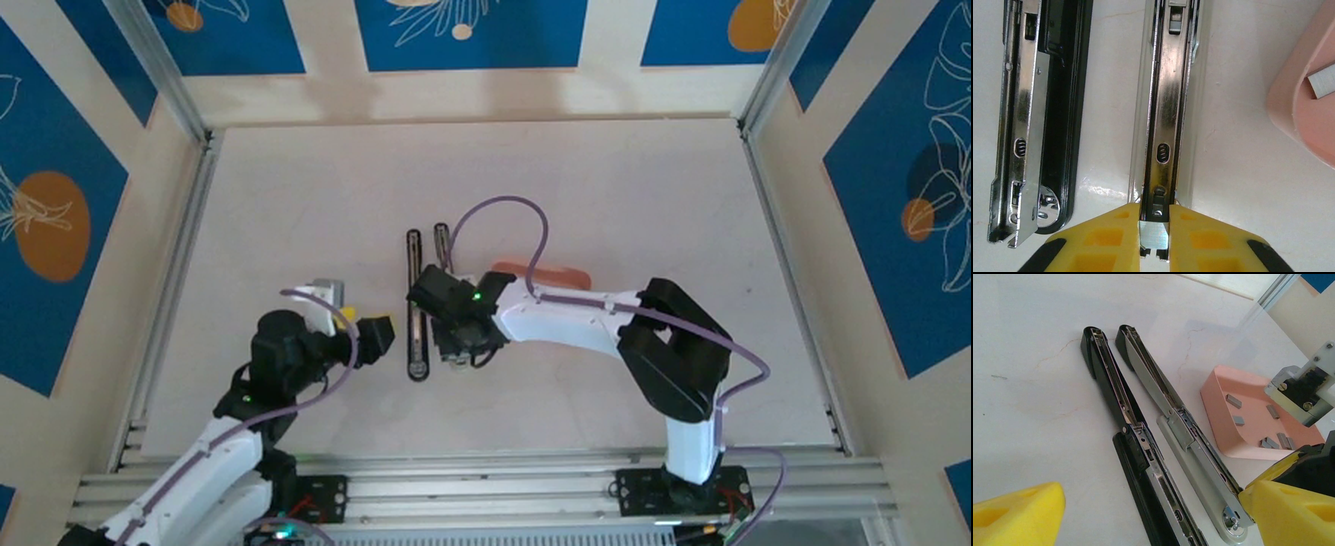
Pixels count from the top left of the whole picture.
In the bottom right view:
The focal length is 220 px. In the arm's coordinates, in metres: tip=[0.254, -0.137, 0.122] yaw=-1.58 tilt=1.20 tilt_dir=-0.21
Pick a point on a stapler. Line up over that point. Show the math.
Stapler: pixel (1143, 438)
Going straight down, the gripper lands at: (1094, 539)
Error right in the picture ≈ 0.025 m
Error up in the picture ≈ 0.081 m
Picture right, in the arm's axes = (cos(yaw), sin(yaw)) = (cos(-1.58), sin(-1.58)) = (-0.009, -1.000)
Picture up, in the arm's axes = (-sin(yaw), cos(yaw)) = (1.000, -0.009)
Move = error right · picture right + error up · picture up = 0.025 · (-0.009, -1.000) + 0.081 · (1.000, -0.009) = (0.081, -0.026) m
Target = tip + move = (0.254, -0.137) + (0.081, -0.026) = (0.335, -0.163) m
Length of the move = √(0.081² + (-0.026)²) = 0.085 m
Already lined up (within 0.02 m)? 0.085 ≥ 0.02, so no
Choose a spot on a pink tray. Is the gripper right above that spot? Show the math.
Pink tray: pixel (1217, 407)
Going straight down, the gripper lands at: (1094, 539)
Error right in the picture ≈ 0.126 m
Error up in the picture ≈ 0.154 m
Picture right, in the arm's axes = (cos(yaw), sin(yaw)) = (cos(-1.58), sin(-1.58)) = (-0.009, -1.000)
Picture up, in the arm's axes = (-sin(yaw), cos(yaw)) = (1.000, -0.009)
Move = error right · picture right + error up · picture up = 0.126 · (-0.009, -1.000) + 0.154 · (1.000, -0.009) = (0.153, -0.127) m
Target = tip + move = (0.254, -0.137) + (0.153, -0.127) = (0.407, -0.264) m
Length of the move = √(0.153² + (-0.127)²) = 0.199 m
Lined up (within 0.02 m)? 0.199 ≥ 0.02, so no
